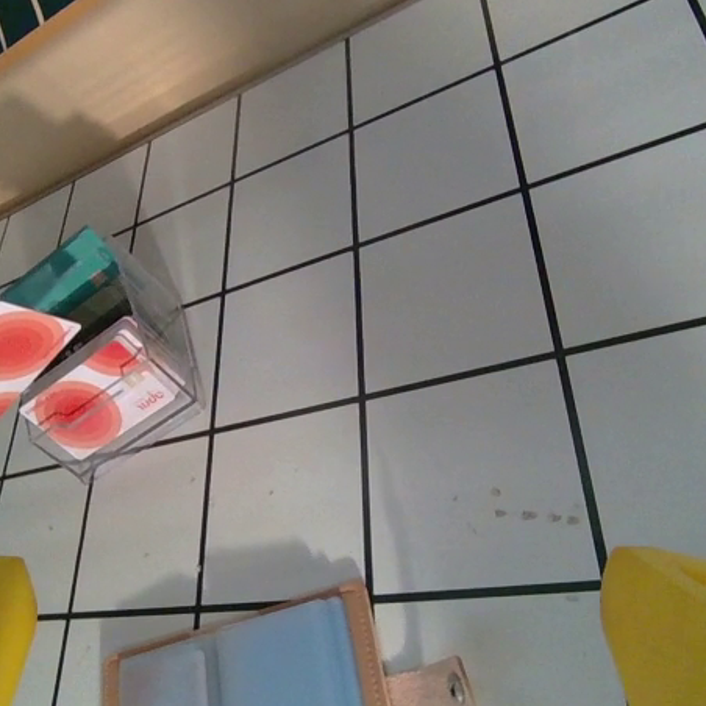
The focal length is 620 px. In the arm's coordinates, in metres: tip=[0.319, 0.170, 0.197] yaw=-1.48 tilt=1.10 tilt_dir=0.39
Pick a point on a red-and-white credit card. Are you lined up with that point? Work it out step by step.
Red-and-white credit card: at (13, 345)
Spot straight below the gripper: (569, 674)
Error right in the picture ~ -0.220 m
Error up in the picture ~ 0.159 m
Picture right, in the arm's axes = (cos(yaw), sin(yaw)) = (cos(-1.48), sin(-1.48)) = (0.091, -0.996)
Picture up, in the arm's axes = (-sin(yaw), cos(yaw)) = (0.996, 0.091)
Move = error right * picture right + error up * picture up = -0.220 * (0.091, -0.996) + 0.159 * (0.996, 0.091) = (0.138, 0.234) m
Target = tip + move = (0.319, 0.170) + (0.138, 0.234) = (0.457, 0.404) m
Length of the move = sqrt(0.138**2 + 0.234**2) = 0.272 m
Lined up (within 0.02 m)? 0.272 >= 0.02, so no
